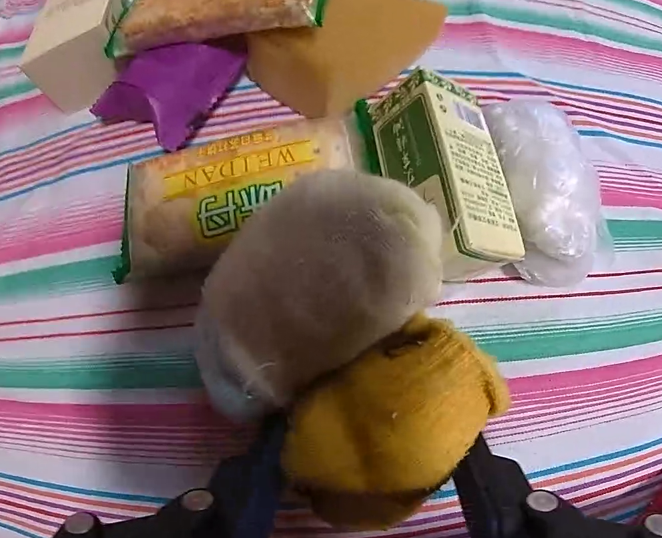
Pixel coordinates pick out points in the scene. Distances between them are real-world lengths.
Q1. How far is the spot at [364, 55] to the spot at [534, 530]? No need to be exact.
A1. 15cm

Q2. The spot at [419, 221] is how far from the camera? No need to be exact.
A2. 9cm

Q3. Distance of the spot at [364, 55] from the lens? No need to be exact.
A3. 14cm

Q4. The spot at [131, 332] is less than 7cm from camera, true?
A4. no

